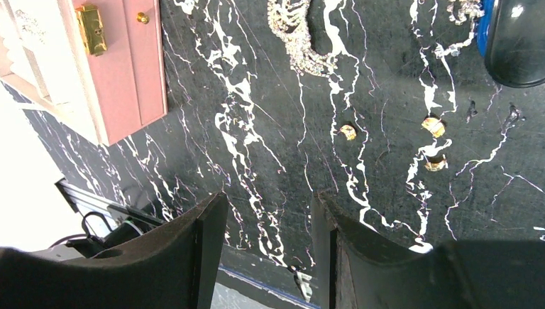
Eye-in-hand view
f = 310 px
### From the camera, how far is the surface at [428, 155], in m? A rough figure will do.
Somewhere near 0.21 m.

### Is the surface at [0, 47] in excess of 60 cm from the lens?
No.

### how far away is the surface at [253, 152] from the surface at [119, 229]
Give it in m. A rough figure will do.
About 0.41 m.

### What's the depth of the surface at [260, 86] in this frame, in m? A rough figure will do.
0.27 m.

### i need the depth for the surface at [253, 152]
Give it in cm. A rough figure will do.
About 31 cm from the camera.

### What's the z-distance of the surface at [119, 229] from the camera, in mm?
The surface at [119, 229] sits about 582 mm away.

